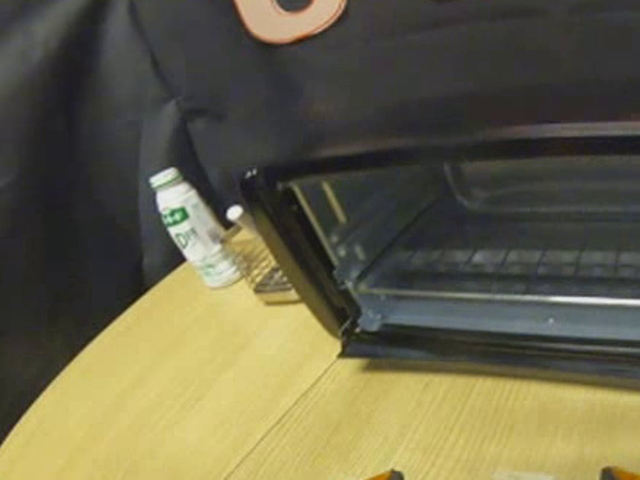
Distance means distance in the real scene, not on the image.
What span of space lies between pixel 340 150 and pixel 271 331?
0.841 ft

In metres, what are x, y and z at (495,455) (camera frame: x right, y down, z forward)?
(0.094, 0.142, 0.235)

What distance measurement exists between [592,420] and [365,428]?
0.499 feet

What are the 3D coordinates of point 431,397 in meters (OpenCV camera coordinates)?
(0.070, 0.120, 0.297)

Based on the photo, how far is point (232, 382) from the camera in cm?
42.7

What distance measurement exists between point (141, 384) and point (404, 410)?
1.166 feet

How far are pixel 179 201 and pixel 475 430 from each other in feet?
1.572

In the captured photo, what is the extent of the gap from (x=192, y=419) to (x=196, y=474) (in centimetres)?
7.5

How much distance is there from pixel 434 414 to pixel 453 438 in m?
0.026

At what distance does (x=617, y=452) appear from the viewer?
194mm

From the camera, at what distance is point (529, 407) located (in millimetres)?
251

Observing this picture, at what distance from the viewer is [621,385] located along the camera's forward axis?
0.744 feet

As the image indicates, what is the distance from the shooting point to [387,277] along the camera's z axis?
36.4 centimetres

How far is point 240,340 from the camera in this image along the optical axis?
0.483 meters

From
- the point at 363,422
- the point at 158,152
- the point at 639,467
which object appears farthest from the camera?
the point at 158,152

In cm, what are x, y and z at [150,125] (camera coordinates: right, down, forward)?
(-41.8, -30.9, 104.9)

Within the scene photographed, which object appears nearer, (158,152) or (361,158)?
(361,158)

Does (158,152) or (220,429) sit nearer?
(220,429)

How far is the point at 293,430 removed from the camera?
334mm

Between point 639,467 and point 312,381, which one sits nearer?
point 639,467

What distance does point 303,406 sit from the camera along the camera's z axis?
13.85 inches

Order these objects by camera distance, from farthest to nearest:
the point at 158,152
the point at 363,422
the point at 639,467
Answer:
the point at 158,152, the point at 363,422, the point at 639,467

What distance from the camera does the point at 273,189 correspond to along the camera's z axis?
0.990 ft
